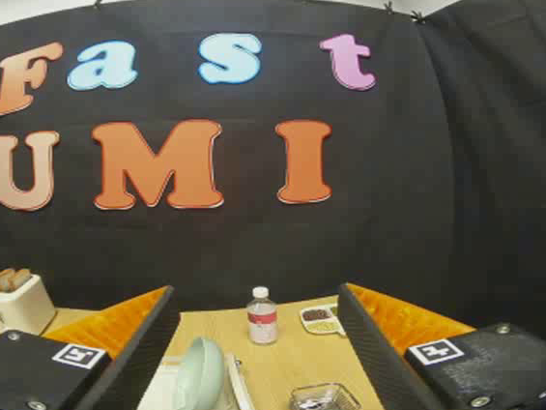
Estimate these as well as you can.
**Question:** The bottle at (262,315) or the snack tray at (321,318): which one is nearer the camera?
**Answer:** The bottle

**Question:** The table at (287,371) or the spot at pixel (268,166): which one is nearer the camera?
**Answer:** The table at (287,371)

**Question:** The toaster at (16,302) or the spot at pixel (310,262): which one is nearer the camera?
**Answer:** The toaster at (16,302)

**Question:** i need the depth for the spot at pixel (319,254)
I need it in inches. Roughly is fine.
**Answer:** 35 in

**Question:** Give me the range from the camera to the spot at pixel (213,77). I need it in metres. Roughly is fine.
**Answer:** 0.77 m

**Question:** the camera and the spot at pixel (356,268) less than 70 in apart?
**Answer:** Yes

